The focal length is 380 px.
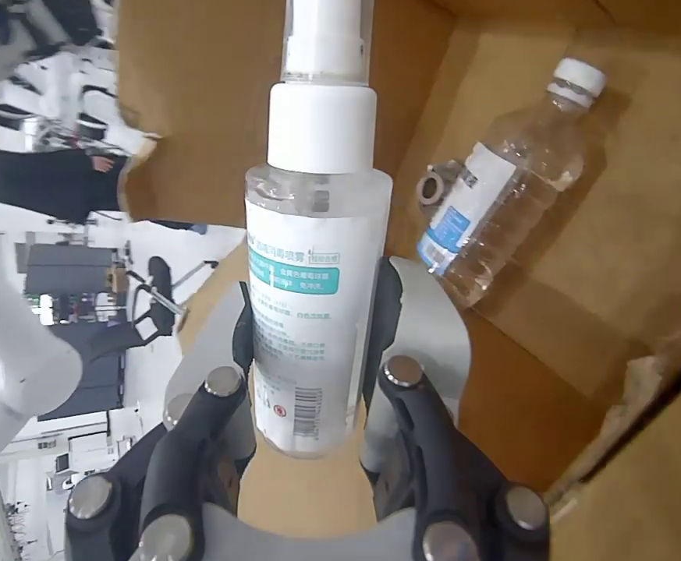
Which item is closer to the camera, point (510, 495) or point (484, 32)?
point (510, 495)

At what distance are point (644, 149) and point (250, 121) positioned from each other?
272mm

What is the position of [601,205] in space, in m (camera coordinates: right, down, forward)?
(0.173, -0.050, 0.252)

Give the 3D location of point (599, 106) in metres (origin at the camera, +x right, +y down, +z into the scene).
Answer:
(0.172, -0.116, 0.250)

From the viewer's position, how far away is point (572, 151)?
0.25m

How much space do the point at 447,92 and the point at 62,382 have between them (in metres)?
0.57

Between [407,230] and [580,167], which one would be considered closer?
[580,167]

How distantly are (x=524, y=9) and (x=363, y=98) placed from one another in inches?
9.95

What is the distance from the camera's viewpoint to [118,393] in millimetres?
5226

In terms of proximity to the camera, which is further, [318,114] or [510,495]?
[318,114]

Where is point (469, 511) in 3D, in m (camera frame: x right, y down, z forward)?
(0.021, 0.039, 0.061)

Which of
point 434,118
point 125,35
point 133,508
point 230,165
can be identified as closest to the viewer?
point 133,508

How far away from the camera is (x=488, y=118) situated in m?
0.32

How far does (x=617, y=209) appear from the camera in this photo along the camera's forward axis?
244mm

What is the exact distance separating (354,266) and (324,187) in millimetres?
22

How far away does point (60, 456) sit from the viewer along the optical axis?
5183mm

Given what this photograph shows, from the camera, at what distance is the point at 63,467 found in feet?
16.78

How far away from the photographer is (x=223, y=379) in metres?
0.08

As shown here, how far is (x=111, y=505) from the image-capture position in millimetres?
60

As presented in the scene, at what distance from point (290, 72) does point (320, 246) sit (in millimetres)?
44

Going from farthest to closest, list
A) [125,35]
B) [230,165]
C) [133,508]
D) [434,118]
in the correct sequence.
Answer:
[434,118] → [230,165] → [125,35] → [133,508]

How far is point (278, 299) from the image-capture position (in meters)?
0.10

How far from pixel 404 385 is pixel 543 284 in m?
0.24
